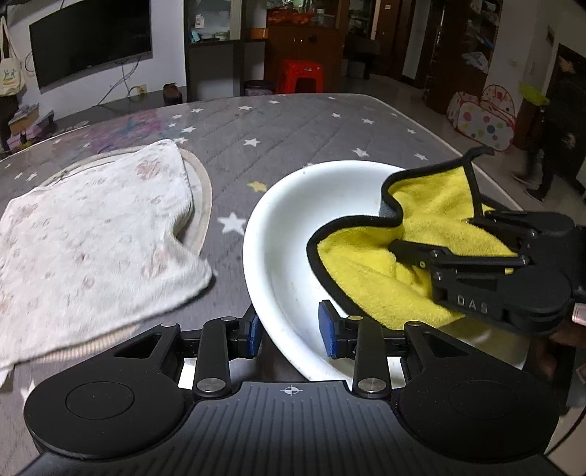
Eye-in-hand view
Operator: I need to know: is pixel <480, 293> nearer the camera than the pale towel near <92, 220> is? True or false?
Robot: True
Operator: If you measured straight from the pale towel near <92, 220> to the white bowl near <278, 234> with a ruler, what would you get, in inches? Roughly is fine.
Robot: approx 8 inches
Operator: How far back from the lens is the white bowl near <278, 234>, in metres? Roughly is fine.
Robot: The depth is 0.18 metres.
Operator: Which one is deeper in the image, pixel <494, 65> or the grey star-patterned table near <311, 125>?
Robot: That would be pixel <494, 65>.
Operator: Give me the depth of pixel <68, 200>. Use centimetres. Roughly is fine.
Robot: About 25 centimetres from the camera.
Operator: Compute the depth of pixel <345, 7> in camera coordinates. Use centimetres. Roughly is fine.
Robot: Depth: 177 centimetres.
